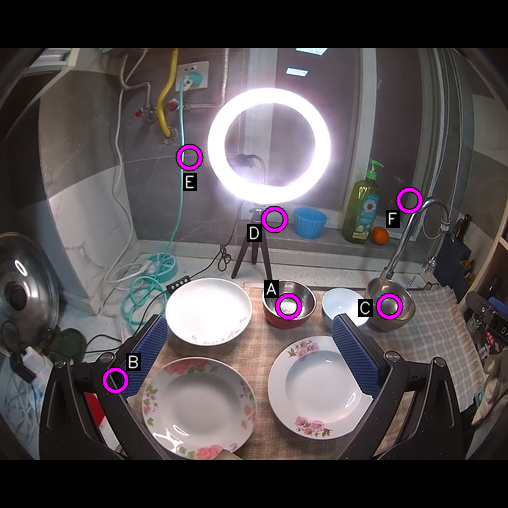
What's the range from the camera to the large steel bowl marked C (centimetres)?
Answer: 39.4 cm
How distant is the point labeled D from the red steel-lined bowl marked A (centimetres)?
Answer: 35.5 cm
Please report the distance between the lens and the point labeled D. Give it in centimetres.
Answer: 67.5 cm
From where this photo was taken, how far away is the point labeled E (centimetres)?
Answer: 46.0 cm
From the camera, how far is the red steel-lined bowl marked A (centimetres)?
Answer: 41.7 cm
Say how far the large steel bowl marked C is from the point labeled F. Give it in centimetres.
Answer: 56.5 cm
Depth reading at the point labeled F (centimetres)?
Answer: 62.2 cm
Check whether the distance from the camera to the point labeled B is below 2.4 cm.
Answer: no
